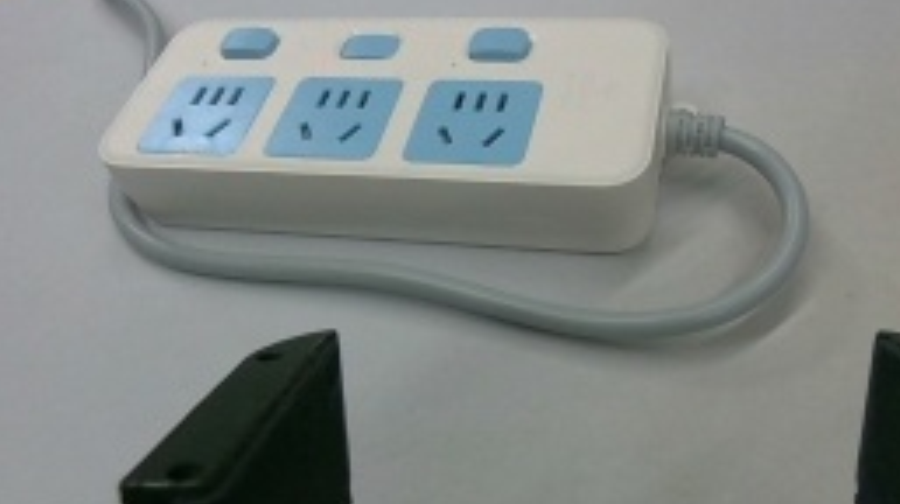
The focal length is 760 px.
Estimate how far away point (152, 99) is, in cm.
23.7
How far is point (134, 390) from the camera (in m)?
0.211
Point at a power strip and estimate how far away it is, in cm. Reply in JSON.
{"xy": [390, 131], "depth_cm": 21.5}
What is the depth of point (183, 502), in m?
0.066
